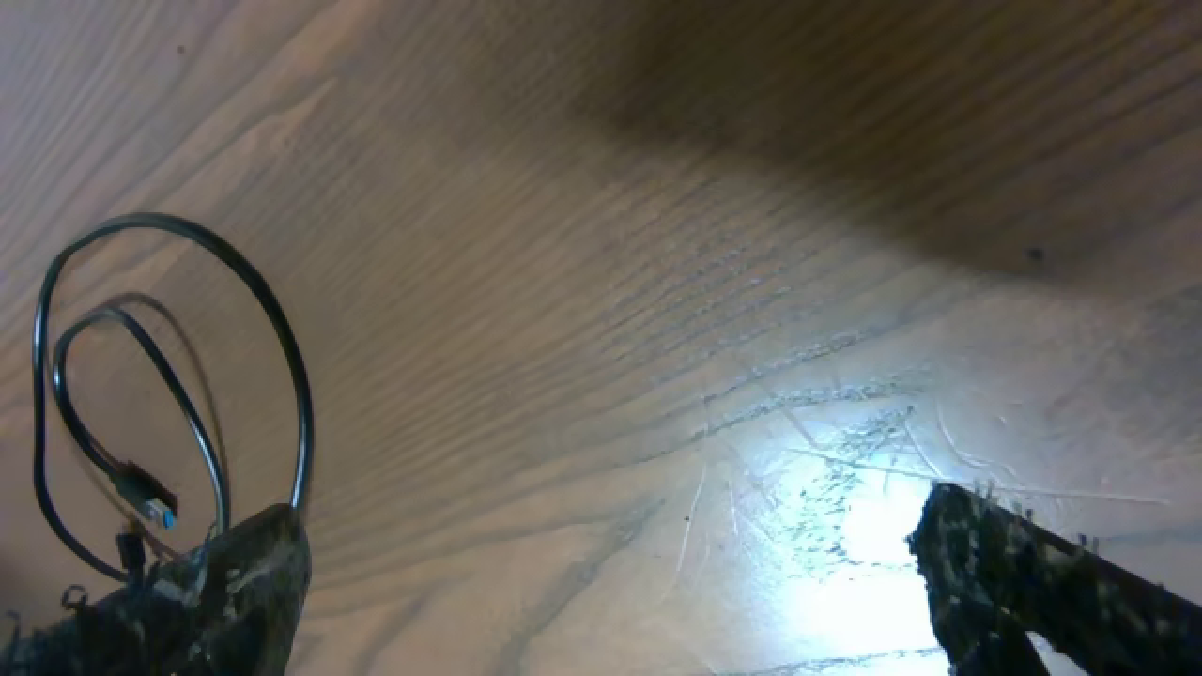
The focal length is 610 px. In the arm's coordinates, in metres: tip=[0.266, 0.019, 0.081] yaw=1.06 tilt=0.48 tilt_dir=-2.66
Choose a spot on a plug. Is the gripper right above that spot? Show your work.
Plug: pixel (147, 496)
Going straight down, the gripper lands at: (722, 407)
Gap right in the image: about -0.295 m
Gap up in the image: about -0.086 m
Image right, in the arm's axes = (cos(yaw), sin(yaw)) = (cos(1.06), sin(1.06)) = (0.489, 0.872)
Image up, in the arm's axes = (-sin(yaw), cos(yaw)) = (-0.872, 0.489)
Move = gap right * image right + gap up * image up = -0.295 * (0.489, 0.872) + (-0.086) * (-0.872, 0.489) = (-0.069, -0.299) m
Goal = tip + move = (0.266, 0.019) + (-0.069, -0.299) = (0.197, -0.280) m
Length of the move = sqrt((-0.069)^2 + (-0.299)^2) = 0.307 m
Lined up (within 0.02 m)? 0.307 >= 0.02, so no
